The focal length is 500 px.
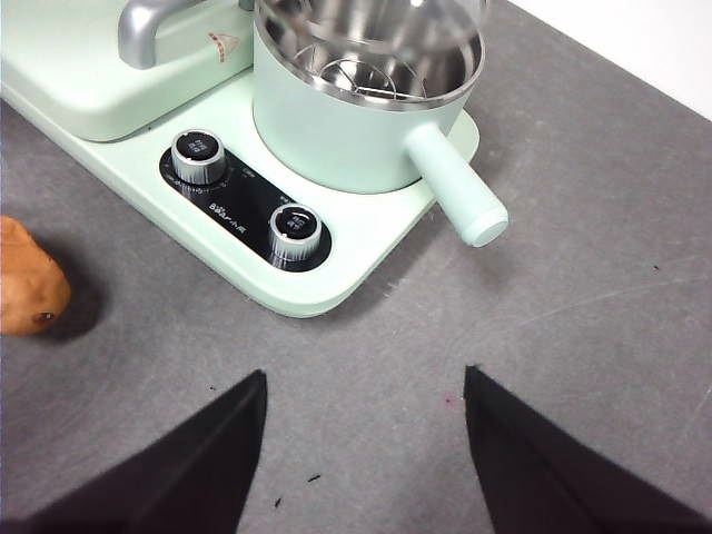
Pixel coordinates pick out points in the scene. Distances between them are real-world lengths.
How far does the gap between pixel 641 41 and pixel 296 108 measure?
520 mm

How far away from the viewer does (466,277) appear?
418 millimetres

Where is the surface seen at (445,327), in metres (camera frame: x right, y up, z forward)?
(0.062, -0.048, 0.388)

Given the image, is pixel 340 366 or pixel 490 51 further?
pixel 490 51

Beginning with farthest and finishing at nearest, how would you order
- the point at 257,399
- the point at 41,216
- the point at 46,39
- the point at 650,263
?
the point at 650,263, the point at 41,216, the point at 46,39, the point at 257,399

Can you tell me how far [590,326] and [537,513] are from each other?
374 millimetres

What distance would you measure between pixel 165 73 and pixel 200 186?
8.2 cm

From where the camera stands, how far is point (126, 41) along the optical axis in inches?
12.80

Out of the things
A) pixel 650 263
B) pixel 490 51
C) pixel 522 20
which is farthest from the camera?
pixel 522 20

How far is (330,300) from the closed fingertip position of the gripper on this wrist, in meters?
0.199

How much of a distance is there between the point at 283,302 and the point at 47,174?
22.2 centimetres

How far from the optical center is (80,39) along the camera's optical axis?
13.35 inches

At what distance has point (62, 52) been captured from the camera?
330 millimetres

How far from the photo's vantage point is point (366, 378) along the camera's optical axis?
1.155ft

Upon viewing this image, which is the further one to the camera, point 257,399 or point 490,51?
point 490,51

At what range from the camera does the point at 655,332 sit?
0.431m

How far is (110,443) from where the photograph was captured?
296 mm

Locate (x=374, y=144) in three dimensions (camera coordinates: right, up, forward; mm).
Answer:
(6, 78, 324)

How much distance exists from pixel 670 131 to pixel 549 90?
0.154 meters

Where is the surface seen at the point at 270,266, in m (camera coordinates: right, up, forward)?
(-0.060, -0.001, 0.319)

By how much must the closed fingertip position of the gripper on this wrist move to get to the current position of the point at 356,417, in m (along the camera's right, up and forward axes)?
(-0.007, -0.072, 0.213)

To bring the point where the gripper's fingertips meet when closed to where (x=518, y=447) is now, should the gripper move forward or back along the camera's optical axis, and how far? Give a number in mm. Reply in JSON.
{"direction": "back", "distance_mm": 37}

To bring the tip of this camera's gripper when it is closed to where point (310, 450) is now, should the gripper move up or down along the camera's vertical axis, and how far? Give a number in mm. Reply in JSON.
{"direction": "down", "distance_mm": 87}

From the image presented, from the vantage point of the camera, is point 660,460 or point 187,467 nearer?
point 187,467

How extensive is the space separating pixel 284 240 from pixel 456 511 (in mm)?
203

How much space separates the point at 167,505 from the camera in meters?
0.073

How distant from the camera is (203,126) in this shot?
0.367 meters
